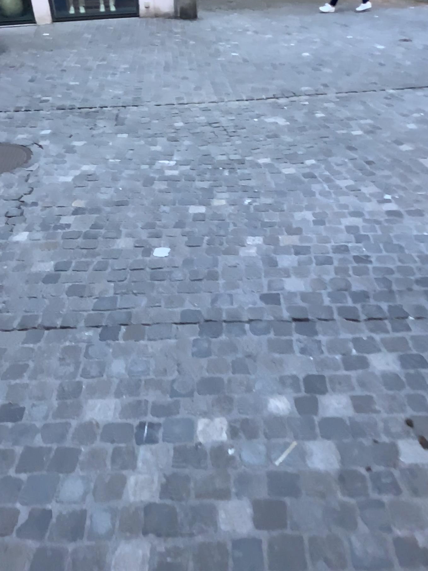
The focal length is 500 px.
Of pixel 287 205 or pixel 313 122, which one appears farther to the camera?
pixel 313 122

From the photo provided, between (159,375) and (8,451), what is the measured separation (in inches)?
21.5

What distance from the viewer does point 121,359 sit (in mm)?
1909

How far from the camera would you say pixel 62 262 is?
251 centimetres

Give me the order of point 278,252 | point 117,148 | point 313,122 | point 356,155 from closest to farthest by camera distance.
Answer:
point 278,252, point 356,155, point 117,148, point 313,122

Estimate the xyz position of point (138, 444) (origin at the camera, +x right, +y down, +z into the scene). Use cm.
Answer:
(-23, 49, 157)

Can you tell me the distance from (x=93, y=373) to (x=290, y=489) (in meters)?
0.82

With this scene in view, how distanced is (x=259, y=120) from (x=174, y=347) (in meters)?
3.05

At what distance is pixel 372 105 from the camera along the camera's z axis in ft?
15.4

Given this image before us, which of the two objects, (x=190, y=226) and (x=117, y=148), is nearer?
(x=190, y=226)

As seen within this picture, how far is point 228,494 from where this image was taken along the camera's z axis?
1.41 m

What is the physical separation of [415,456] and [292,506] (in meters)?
0.42

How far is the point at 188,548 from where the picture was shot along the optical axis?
4.21ft

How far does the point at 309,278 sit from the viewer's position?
91.3 inches

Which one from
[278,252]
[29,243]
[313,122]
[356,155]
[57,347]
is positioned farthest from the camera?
[313,122]

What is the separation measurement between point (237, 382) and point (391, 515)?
0.64 m

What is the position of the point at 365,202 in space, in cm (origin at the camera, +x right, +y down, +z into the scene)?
(90, -49, 297)

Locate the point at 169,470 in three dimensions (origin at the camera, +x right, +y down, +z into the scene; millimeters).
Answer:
(-131, 543, 1485)

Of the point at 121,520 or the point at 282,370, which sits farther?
the point at 282,370

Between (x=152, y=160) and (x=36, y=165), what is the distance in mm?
850

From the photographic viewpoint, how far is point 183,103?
4.95 m

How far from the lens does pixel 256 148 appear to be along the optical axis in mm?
3812

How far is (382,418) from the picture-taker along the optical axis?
163 cm
